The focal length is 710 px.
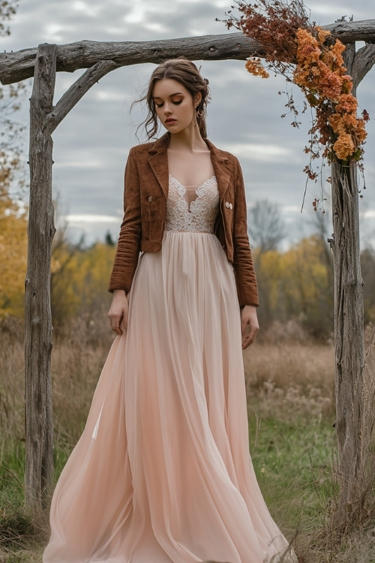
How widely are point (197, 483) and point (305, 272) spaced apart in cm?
1444

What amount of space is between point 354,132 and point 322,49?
0.48 m

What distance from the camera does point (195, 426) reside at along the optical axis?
3.31 m

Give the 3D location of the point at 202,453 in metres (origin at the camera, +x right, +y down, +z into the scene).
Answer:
(0.07, 0.79, 3.28)

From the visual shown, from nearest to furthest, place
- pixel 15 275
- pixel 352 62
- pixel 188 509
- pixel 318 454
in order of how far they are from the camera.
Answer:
1. pixel 188 509
2. pixel 352 62
3. pixel 318 454
4. pixel 15 275

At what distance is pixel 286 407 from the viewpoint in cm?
692

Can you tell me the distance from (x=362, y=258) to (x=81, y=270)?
8.15m

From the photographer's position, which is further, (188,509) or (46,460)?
(46,460)

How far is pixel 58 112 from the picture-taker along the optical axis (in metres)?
4.20

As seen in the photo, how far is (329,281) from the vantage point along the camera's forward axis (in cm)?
1611

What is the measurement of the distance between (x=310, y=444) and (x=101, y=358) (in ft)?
6.84

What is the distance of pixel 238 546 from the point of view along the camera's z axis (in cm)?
315

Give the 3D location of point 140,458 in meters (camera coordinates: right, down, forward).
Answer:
(-0.22, 0.84, 3.37)

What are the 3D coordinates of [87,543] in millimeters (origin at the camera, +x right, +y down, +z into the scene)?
(-473, 1239, 3359)

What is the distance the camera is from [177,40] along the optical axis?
4172 mm

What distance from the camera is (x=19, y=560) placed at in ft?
11.6

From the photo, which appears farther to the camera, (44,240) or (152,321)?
(44,240)

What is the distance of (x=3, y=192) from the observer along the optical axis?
970cm

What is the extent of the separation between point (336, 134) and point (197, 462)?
1866 mm

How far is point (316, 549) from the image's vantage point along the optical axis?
3.51 m

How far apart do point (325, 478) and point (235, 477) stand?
1360 millimetres

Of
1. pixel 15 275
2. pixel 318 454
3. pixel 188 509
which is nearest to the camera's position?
pixel 188 509

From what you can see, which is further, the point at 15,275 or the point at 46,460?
the point at 15,275
